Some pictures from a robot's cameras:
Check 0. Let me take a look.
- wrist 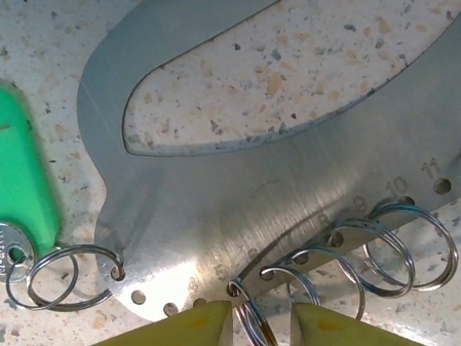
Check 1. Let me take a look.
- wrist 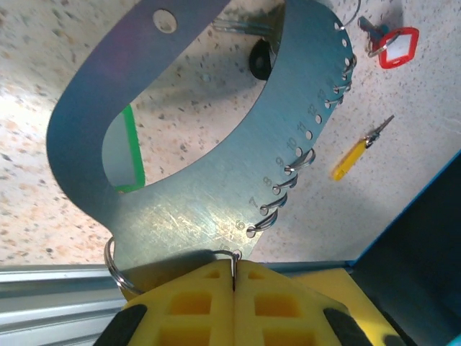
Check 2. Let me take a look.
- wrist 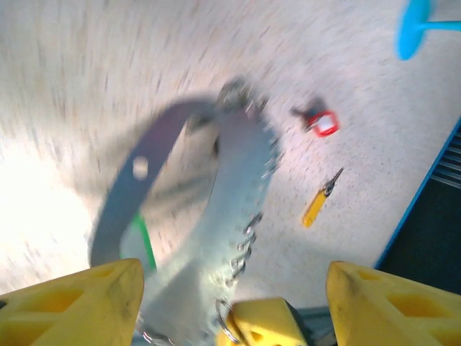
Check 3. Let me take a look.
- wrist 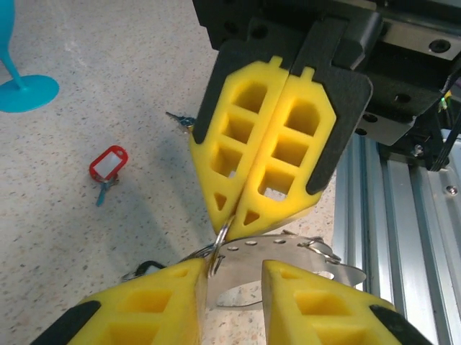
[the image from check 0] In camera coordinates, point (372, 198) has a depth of 10.2 cm.
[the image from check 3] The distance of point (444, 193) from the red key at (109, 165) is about 33.2 cm.
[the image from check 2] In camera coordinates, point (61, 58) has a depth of 12.9 cm.
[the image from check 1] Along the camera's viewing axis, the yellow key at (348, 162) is 27.2 cm out.
